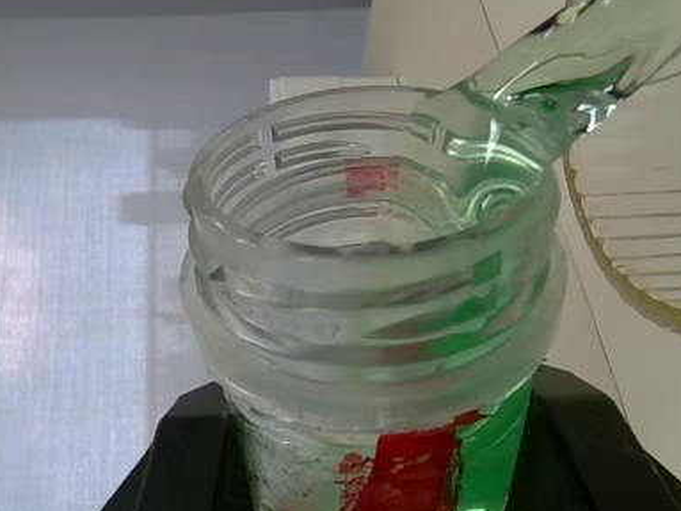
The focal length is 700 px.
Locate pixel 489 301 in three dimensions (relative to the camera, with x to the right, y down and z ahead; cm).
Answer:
(1.3, 0.4, 6.3)

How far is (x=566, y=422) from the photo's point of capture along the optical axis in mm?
72

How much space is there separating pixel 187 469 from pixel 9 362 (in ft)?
2.62

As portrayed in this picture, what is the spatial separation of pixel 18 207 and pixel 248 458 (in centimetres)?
84.7

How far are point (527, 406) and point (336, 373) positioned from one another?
2.5 cm

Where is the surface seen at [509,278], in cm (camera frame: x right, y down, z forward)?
(1.5, 0.2, 6.3)

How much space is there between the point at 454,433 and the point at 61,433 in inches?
30.91

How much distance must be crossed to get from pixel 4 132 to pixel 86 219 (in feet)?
0.48

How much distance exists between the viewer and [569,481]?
0.07 m

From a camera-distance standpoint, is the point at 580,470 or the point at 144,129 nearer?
the point at 580,470

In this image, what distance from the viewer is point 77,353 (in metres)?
0.79

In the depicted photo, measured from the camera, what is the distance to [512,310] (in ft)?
0.21

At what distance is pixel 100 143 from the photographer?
2.870ft

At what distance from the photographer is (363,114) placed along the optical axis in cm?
7.6

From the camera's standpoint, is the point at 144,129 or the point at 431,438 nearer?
the point at 431,438

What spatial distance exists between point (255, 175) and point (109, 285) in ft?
2.61

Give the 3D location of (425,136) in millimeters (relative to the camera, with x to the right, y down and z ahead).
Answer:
(9, -12, 76)

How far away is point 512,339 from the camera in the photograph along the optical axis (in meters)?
0.07

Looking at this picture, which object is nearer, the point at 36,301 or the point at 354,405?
the point at 354,405

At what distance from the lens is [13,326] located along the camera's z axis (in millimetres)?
786

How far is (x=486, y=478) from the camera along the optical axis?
7.2cm
